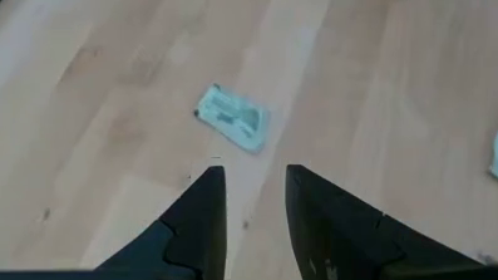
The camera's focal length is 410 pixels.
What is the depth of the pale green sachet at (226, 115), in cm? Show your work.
True size ≈ 5.6 cm
Endpoints: (199, 101), (265, 135)
Size in pixels = √((265 − 199)² + (135 − 101)²) = 74 px
Depth = focal length × true size / size in pixels = 410 × 5.6 / 74 = 31.0 cm
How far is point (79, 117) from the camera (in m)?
0.316
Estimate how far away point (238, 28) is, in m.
0.336
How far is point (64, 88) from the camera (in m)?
0.332
